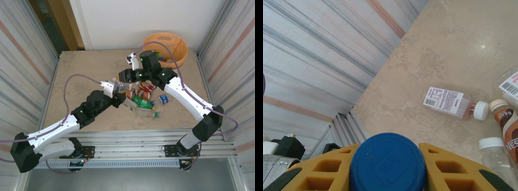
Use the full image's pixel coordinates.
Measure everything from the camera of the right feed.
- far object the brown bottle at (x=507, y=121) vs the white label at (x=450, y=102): white label
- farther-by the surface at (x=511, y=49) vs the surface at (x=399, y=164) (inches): 11.8
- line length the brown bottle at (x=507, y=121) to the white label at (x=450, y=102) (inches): 4.5
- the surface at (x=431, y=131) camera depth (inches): 16.4
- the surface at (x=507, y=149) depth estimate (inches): 10.7
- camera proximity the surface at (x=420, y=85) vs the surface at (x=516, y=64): surface at (x=516, y=64)
